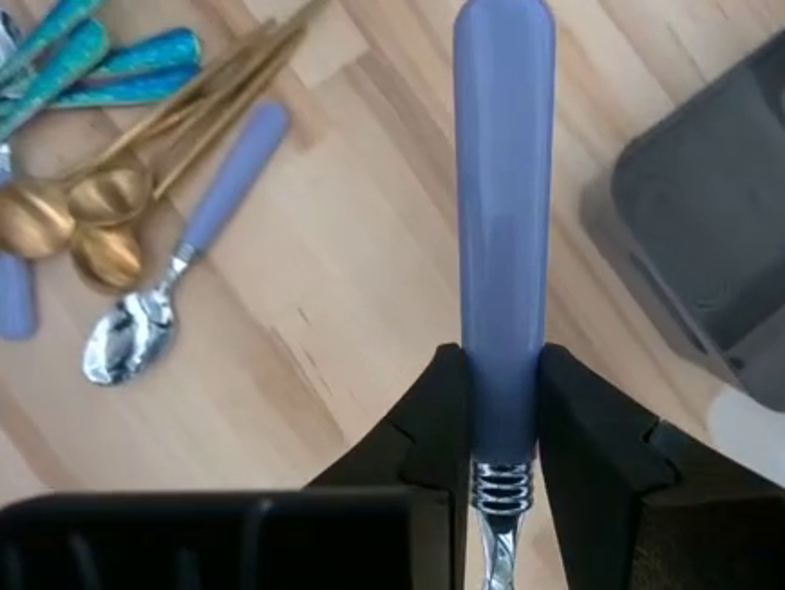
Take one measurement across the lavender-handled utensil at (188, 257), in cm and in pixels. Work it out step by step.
Real span ≈ 16.3 cm
Edges: (97, 383), (289, 120)
Apparent span = √((289 − 97)² + (383 − 120)²) = 326 px
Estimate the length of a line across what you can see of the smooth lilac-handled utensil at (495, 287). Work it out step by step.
Real span ≈ 1.4 cm
Edges: (462, 287), (545, 287)
Apparent span = 545 − 462 = 83 px
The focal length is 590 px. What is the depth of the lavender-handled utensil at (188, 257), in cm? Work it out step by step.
Depth = focal length × real span / apparent span = 590 × 16.3 / 326 = 29.5 cm
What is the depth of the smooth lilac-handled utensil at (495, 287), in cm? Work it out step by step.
Depth = focal length × real span / apparent span = 590 × 1.4 / 83 = 10.0 cm
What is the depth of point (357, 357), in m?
0.313
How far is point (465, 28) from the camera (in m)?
0.093
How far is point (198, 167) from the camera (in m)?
0.310
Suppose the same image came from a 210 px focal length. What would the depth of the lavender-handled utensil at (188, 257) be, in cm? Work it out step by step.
Depth = focal length × real span / apparent span = 210 × 16.3 / 326 = 10.5 cm
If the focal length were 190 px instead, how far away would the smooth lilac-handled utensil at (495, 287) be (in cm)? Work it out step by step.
Depth = focal length × real span / apparent span = 190 × 1.4 / 83 = 3.2 cm
